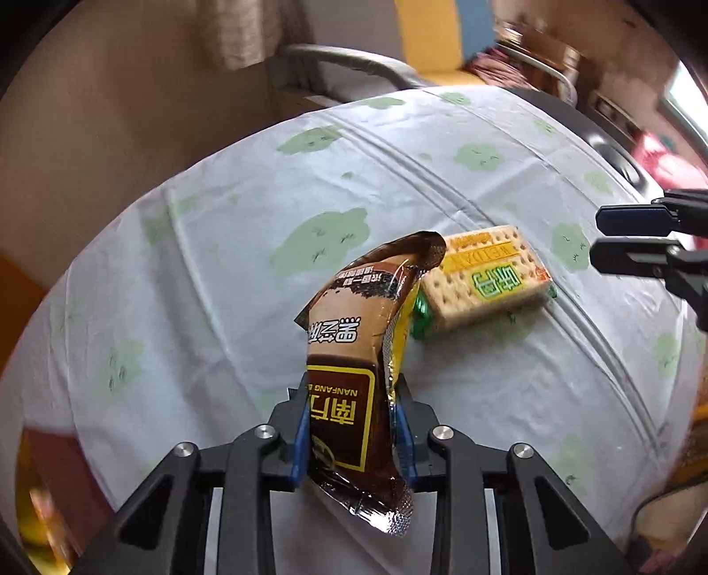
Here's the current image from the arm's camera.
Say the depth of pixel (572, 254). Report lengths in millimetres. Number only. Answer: 154
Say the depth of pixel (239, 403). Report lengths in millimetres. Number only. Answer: 120
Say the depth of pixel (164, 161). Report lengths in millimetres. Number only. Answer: 773
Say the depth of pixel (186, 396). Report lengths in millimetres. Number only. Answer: 122
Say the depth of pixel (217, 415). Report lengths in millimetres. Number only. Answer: 118
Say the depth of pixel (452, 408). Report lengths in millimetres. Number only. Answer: 116
